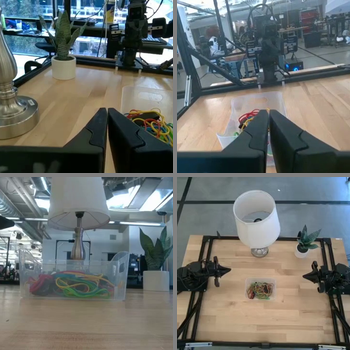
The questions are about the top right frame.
- What is the lateral distance, with direction, from the gripper tips to the bin @ column 243, row 120? Measure in millimetres. Leave out the unit. Count left as positive.
= +37
- Please report the up or down distance, in the wrist camera image, between the gripper's pointing line and the bin @ column 243, row 120. Measure in millimetres. Leave out the unit. Positive means up.
= -170
- depth from camera for the bin @ column 243, row 120
Measure in millimetres. Leave out the unit.
= 439
